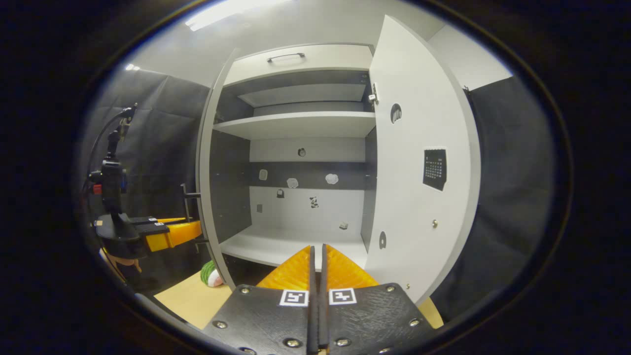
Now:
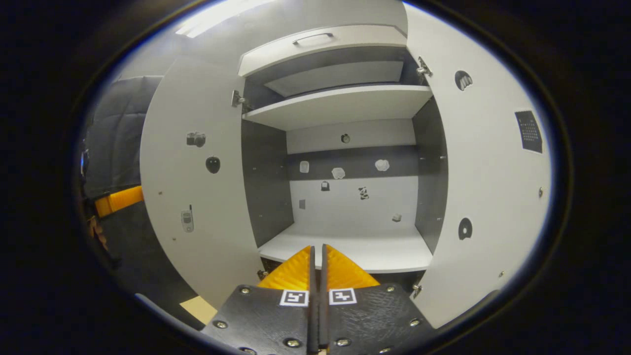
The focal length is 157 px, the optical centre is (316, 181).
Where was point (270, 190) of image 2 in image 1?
[231, 194]
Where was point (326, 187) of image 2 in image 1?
[281, 195]
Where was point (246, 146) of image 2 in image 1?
[214, 154]
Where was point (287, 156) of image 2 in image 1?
[248, 163]
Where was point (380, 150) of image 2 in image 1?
[332, 165]
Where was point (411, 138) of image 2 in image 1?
[361, 156]
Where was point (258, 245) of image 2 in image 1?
[219, 243]
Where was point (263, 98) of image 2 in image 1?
[234, 107]
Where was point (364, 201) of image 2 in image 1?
[314, 209]
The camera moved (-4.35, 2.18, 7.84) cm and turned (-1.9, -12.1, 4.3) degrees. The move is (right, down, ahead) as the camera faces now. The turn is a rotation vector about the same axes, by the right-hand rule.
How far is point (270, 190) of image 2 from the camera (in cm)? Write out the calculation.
In image 1: (231, 194)
Lens distortion: too large to triangulate
Estimated depth: about 53.6 cm
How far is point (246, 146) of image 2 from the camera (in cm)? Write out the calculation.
In image 1: (214, 154)
Lens distortion: too large to triangulate
Estimated depth: about 42.9 cm
